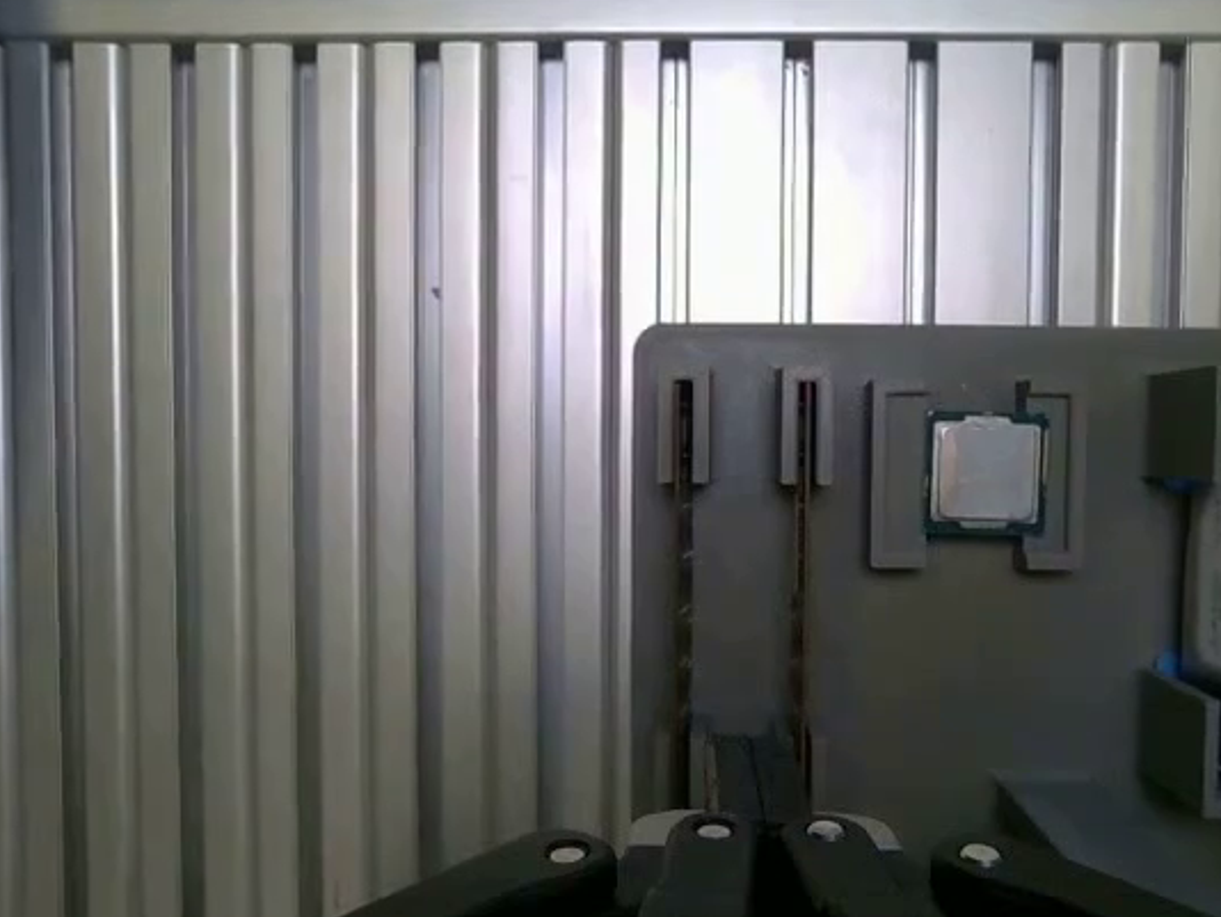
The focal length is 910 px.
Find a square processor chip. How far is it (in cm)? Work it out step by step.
Pixel: (986, 458)
Opposite edges: (983, 533), (987, 414)
Span in pixels = √((987 - 983)² + (533 - 414)²) = 119 px
Actual span ≈ 3.5 cm
Depth = focal length · actual span / span in pixels = 910 · 3.5 / 119 = 26.8 cm
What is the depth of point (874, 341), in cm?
27.9
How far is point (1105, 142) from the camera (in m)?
0.28
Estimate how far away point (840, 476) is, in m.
0.28
